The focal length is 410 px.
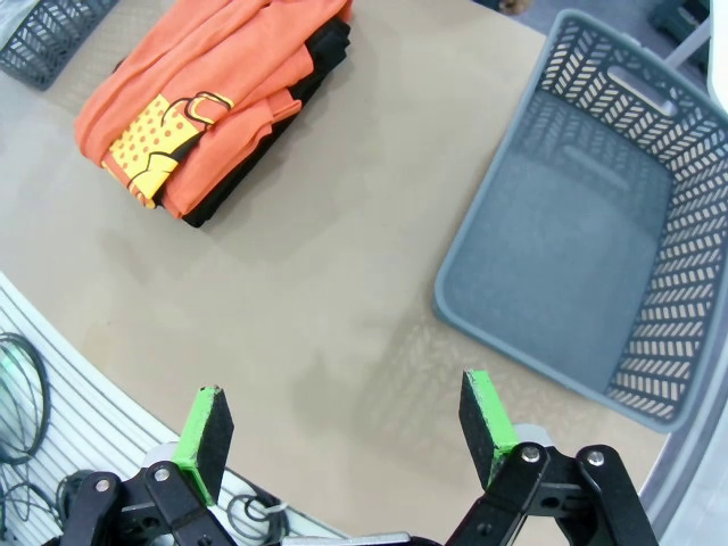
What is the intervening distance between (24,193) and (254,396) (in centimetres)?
42.6

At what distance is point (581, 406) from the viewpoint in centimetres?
35.5

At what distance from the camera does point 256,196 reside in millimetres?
396

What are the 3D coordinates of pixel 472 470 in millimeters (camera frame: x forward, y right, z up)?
(353, 103, -176)

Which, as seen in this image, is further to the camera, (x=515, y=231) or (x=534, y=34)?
(x=534, y=34)

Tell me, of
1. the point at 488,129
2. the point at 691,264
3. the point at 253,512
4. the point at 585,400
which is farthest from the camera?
the point at 253,512

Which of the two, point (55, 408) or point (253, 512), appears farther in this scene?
point (55, 408)

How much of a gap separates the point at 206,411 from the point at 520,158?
378 millimetres

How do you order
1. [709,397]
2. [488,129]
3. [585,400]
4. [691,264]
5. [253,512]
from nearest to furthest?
1. [691,264]
2. [585,400]
3. [488,129]
4. [253,512]
5. [709,397]

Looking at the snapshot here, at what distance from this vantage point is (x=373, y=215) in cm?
38.8

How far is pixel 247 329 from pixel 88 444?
1.336 ft

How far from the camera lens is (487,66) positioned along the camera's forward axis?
15.98 inches

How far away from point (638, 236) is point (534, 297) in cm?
14.7

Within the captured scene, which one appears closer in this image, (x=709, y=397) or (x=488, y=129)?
(x=488, y=129)

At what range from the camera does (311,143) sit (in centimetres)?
40.1

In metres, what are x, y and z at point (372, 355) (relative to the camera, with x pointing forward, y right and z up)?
(0.371, 0.008, -0.065)

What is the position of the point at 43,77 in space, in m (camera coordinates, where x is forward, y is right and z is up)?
(0.417, -0.467, 0.300)

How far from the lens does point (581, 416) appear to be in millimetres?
353

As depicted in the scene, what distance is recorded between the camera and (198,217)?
35.9 cm

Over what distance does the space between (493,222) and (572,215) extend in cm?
8.8

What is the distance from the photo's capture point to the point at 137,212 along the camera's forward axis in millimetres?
401

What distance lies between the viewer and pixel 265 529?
481 millimetres

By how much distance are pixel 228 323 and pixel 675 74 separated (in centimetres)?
49.2
